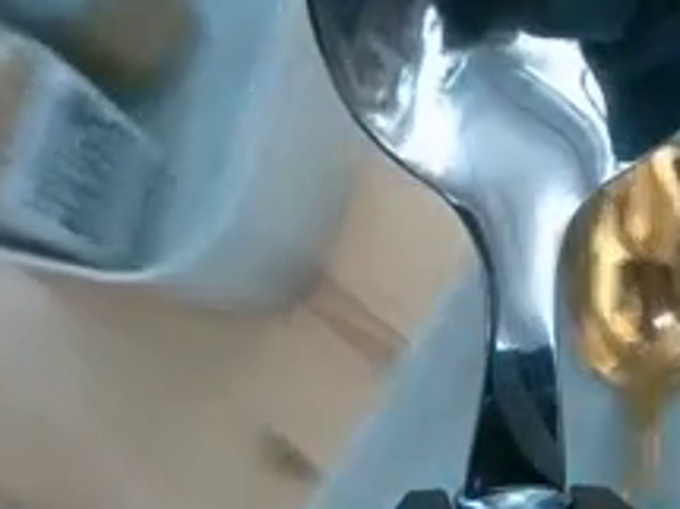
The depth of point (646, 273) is 257 mm.
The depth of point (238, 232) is 252 mm.
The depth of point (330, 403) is 297 mm.
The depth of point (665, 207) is 252 mm.
